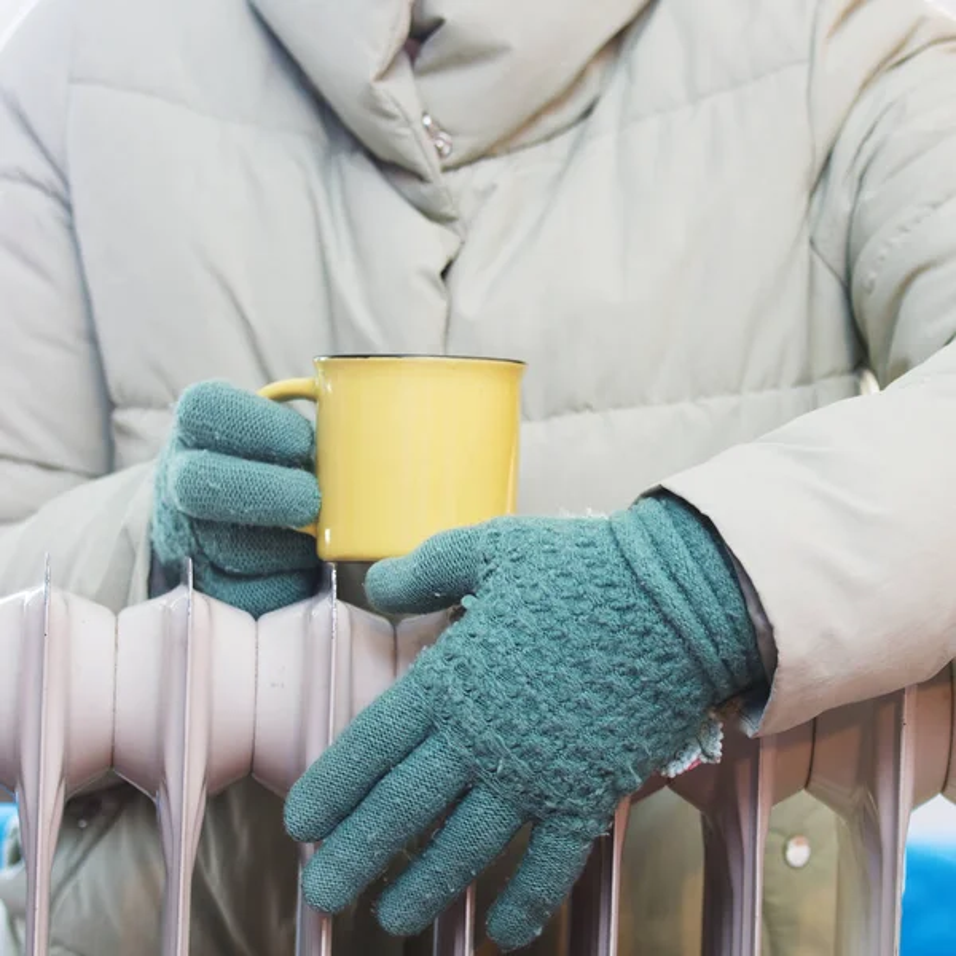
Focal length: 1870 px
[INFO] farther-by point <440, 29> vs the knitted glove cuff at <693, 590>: 24.9 cm
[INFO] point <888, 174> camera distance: 92.1 cm
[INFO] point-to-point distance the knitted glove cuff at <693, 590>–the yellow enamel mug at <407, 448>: 13.4 cm
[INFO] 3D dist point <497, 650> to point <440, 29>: 38.3 cm
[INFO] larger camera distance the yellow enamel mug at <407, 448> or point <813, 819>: point <813, 819>
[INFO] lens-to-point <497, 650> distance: 70.9 cm
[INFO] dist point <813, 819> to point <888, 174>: 33.7 cm
